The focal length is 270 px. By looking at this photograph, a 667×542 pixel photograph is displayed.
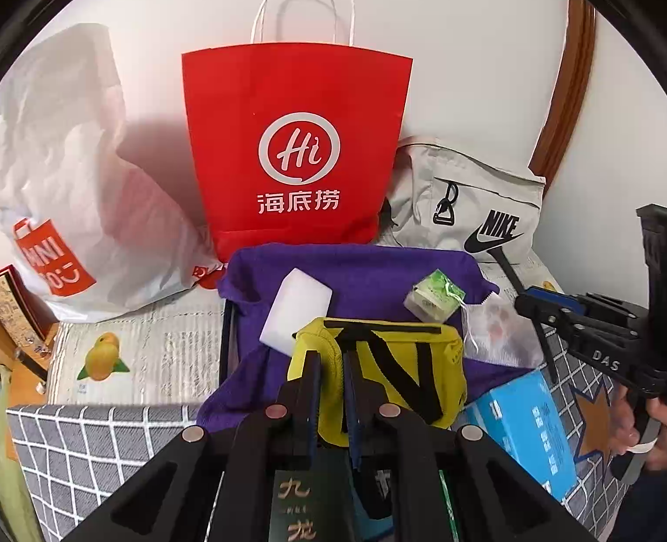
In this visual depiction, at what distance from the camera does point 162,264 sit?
0.841 ft

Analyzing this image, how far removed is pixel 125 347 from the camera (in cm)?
23.7

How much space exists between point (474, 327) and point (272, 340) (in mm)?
234

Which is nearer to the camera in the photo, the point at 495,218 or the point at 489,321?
the point at 489,321

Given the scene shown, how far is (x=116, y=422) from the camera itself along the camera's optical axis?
0.162 metres

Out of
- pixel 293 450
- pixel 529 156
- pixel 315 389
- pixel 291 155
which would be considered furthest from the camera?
pixel 529 156

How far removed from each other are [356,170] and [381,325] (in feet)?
0.674

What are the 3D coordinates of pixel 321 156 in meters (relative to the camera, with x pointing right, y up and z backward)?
(-0.012, 0.123, -0.271)

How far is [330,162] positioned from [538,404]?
0.338m

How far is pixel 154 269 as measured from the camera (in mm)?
248

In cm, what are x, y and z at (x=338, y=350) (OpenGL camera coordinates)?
(0.3, -3.6, -11.9)

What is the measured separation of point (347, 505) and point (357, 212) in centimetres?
31.2

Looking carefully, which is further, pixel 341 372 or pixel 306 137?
pixel 306 137

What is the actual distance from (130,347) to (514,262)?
622mm

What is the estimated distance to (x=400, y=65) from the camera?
0.212 meters

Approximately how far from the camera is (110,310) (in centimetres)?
23.5

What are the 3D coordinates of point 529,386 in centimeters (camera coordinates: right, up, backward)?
(20.1, -11.2, -20.1)

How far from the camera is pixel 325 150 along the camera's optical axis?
26.6 centimetres

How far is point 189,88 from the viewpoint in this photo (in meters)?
0.181

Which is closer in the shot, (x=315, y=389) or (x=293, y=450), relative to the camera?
(x=293, y=450)

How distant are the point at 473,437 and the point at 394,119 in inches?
11.52

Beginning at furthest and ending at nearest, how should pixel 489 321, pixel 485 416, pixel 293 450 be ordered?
pixel 489 321 > pixel 485 416 > pixel 293 450

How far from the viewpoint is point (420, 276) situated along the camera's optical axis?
35.8 cm
